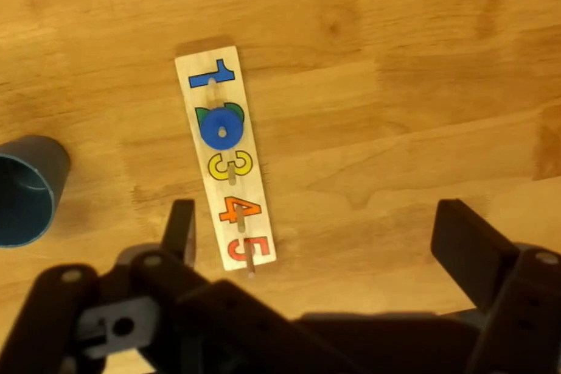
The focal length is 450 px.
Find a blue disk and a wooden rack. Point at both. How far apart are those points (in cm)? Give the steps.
Blue disk: pixel (213, 139), depth ≈ 38.4 cm
Wooden rack: pixel (223, 190), depth ≈ 41.1 cm
Gap in the image plane ≈ 4.7 cm
Depth gap = 41.1 − 38.4 = 2.7 cm
Straight-line distance = √(gap in the image plane² + depth gap²) = √(4.7² + 2.7²) = 5.4 cm
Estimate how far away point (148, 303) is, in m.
0.107
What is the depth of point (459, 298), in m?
0.467
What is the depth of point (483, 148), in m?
0.420
